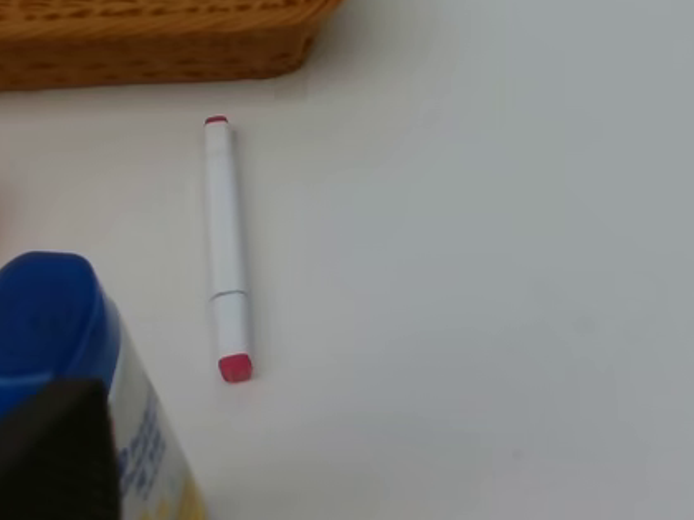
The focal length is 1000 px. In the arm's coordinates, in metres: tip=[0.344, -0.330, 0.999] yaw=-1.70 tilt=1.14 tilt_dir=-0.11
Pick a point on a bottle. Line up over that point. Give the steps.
Bottle: at (139, 434)
Spot straight below the gripper: below the picture
Error right in the picture ≈ -0.087 m
Error up in the picture ≈ 0.070 m
Picture right, in the arm's axes = (cos(yaw), sin(yaw)) = (cos(-1.70), sin(-1.70)) = (-0.129, -0.992)
Picture up, in the arm's axes = (-sin(yaw), cos(yaw)) = (0.992, -0.129)
Move = error right · picture right + error up · picture up = -0.087 · (-0.129, -0.992) + 0.070 · (0.992, -0.129) = (0.081, 0.077) m
Target = tip + move = (0.344, -0.330) + (0.081, 0.077) = (0.425, -0.253) m
Length of the move = √(0.081² + 0.077²) = 0.112 m
Lined up to begin with (within 0.02 m)? 0.112 ≥ 0.02, so no
